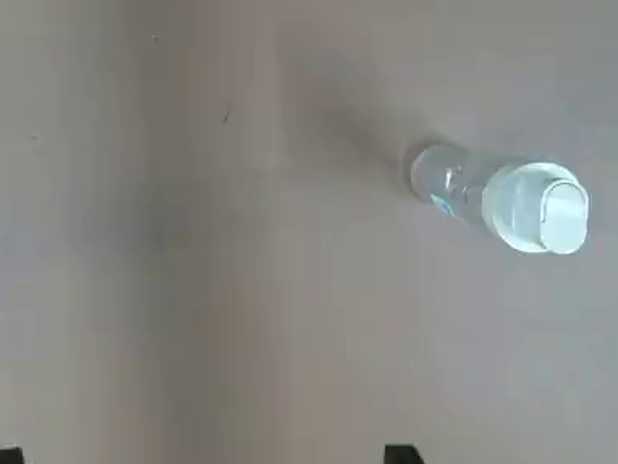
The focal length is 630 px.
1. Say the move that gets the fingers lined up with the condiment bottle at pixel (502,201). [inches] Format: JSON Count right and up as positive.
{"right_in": 7.0, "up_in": 1.8}
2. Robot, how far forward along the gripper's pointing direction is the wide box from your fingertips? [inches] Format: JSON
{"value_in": null}
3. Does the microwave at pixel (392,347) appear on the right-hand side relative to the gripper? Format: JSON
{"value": null}
